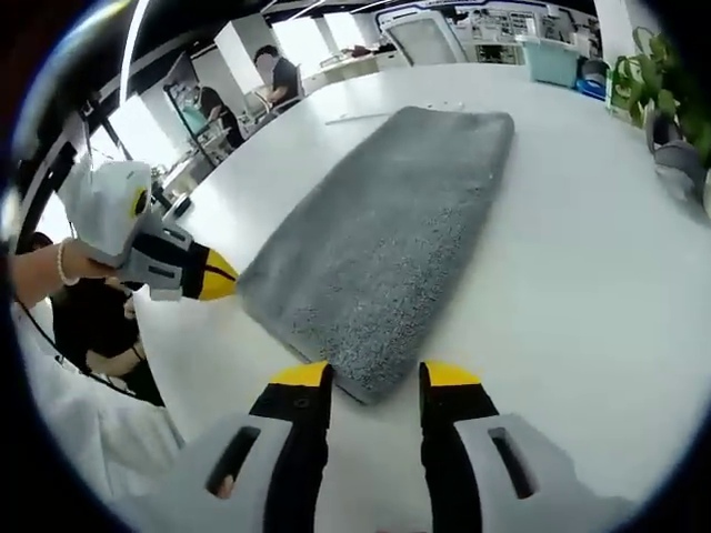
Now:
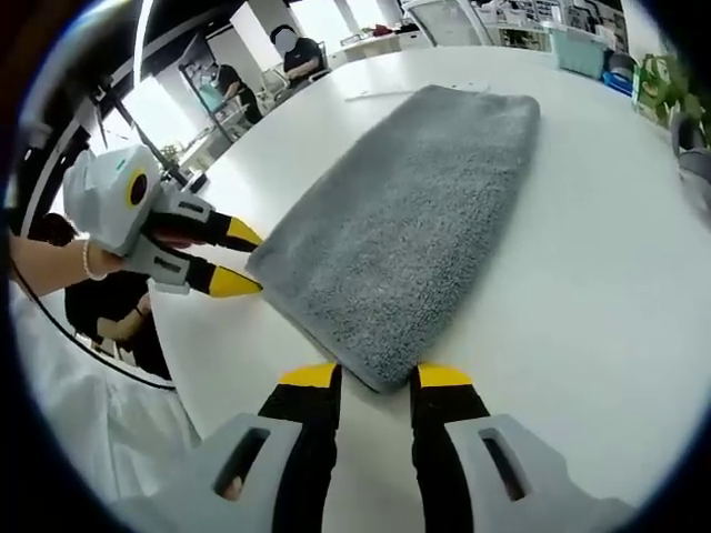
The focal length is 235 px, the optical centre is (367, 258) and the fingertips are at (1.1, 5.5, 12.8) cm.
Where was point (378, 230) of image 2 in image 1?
[355, 249]
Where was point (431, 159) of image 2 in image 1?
[407, 179]
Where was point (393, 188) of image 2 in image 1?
[370, 209]
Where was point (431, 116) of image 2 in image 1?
[407, 137]
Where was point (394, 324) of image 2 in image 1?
[375, 341]
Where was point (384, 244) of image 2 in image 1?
[362, 263]
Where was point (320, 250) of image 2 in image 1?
[302, 271]
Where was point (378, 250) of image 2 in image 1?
[356, 269]
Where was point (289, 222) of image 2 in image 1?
[273, 245]
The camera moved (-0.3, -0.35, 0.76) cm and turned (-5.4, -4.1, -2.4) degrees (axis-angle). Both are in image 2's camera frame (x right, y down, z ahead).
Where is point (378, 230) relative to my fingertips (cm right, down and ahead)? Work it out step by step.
Match in image 1: (355, 249)
Lens distortion: small
With the camera's turn undone = (355, 249) rotated by (5.4, 4.1, 2.4) degrees = (373, 227)
Shift in x = 373 - 378 = -5 px, too small to triangulate
Depth ~ 16.3 cm
Right of the camera = (x - centre x) * depth / focal length = (378 - 367) * 16.3 / 235 = 0.8 cm
Down from the camera = (y - centre y) * depth / focal length = (230 - 258) * 16.3 / 235 = -1.9 cm
Offset = (right, down, depth) - fingertips = (0.8, -1.9, 16.3) - (1.1, 5.5, 12.8) = (-0.3, -7.4, 3.5) cm
Is that point where the fingertips would close? no
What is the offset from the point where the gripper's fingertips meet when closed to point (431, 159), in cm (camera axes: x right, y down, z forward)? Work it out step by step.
Match in image 1: (407, 179)
Lens distortion: small
With the camera's turn undone = (407, 179) rotated by (5.4, 4.1, 2.4) degrees = (430, 154)
Shift in y = 154 - 159 = -5 px, too small to triangulate
Depth ~ 18.6 cm
Right of the camera ~ 5.5 cm
Down from the camera ~ -8.6 cm
Offset = (right, down, depth) - fingertips = (5.5, -8.6, 18.6) - (1.1, 5.5, 12.8) = (4.4, -14.1, 5.8) cm
Is that point where the fingertips would close? no
